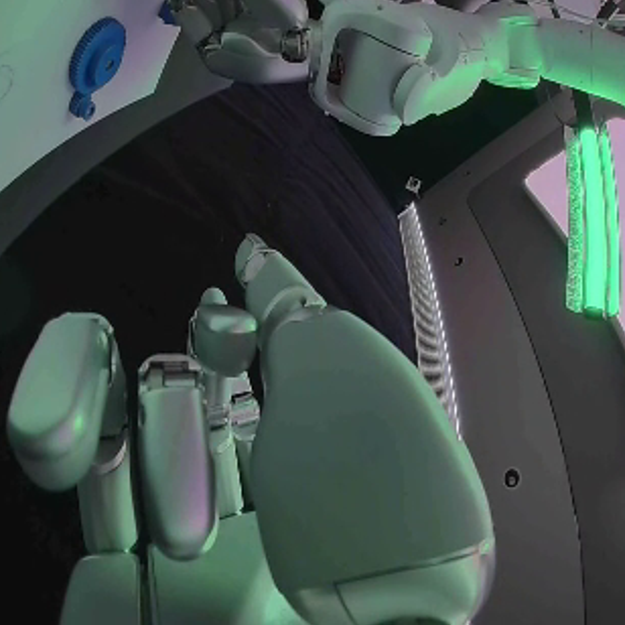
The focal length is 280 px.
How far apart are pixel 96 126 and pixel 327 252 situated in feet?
4.14

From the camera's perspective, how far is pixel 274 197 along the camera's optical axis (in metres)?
1.27

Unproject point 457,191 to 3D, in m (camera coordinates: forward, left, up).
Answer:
(2.444, -1.440, 0.974)

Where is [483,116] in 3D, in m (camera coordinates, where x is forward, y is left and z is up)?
(2.328, -1.803, 1.662)

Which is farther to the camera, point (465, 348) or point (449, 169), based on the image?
point (449, 169)

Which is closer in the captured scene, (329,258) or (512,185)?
(329,258)

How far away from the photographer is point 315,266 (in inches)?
51.89

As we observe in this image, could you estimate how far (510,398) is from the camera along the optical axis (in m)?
1.27

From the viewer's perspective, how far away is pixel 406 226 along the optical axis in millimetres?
2771

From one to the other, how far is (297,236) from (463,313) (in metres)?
1.26

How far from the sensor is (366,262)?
5.875ft

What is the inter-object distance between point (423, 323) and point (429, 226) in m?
0.95

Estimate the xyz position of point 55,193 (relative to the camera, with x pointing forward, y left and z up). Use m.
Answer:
(0.226, 0.301, 0.125)

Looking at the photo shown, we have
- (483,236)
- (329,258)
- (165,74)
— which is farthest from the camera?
(483,236)

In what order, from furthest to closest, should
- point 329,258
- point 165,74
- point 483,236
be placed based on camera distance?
point 483,236, point 329,258, point 165,74

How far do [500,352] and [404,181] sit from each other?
1954mm

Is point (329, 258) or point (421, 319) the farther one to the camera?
point (421, 319)

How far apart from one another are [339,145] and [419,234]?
101.3 centimetres

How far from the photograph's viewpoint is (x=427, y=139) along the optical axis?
2578 millimetres

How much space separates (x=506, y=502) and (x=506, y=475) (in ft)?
0.36

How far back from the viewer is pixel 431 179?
2.80 metres

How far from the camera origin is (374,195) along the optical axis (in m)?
2.56

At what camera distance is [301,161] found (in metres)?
1.65
